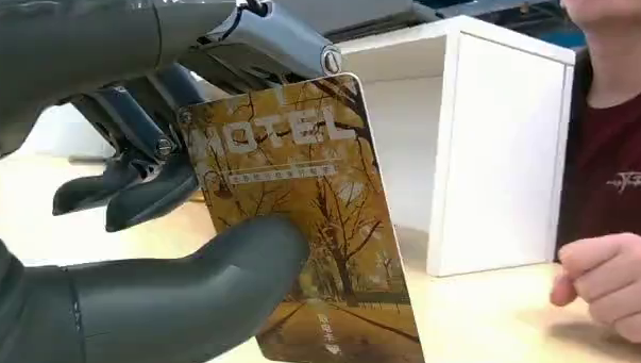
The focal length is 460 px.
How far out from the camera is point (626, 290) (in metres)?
0.274

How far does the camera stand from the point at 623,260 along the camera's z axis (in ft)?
0.902

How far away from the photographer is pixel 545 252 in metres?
0.496

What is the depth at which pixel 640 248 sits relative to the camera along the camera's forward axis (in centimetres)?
27.3

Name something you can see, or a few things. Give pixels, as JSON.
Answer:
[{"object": "golden hotel card", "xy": [306, 221]}]

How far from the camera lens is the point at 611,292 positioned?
280mm
